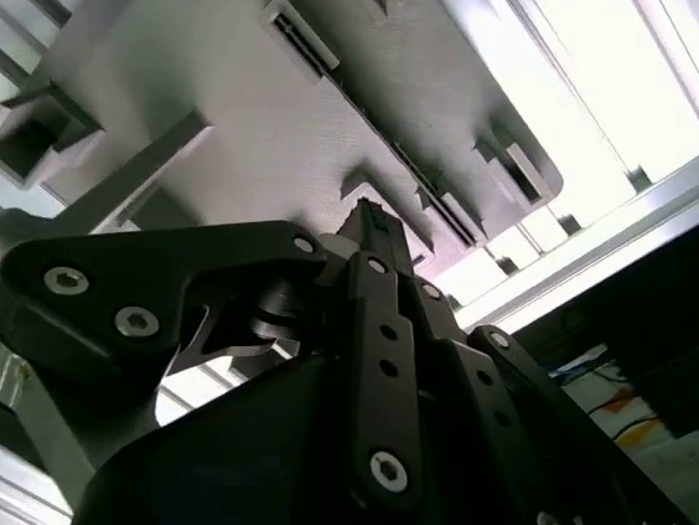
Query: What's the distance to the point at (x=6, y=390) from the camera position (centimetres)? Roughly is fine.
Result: 8 cm
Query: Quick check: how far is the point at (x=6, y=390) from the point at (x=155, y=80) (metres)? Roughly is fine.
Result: 0.19 m
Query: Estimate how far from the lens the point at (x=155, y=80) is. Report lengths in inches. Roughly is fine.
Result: 9 in
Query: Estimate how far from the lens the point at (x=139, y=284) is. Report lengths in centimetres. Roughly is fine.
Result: 8 cm
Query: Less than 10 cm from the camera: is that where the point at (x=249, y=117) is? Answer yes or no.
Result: no
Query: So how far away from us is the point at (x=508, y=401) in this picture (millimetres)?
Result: 93 mm
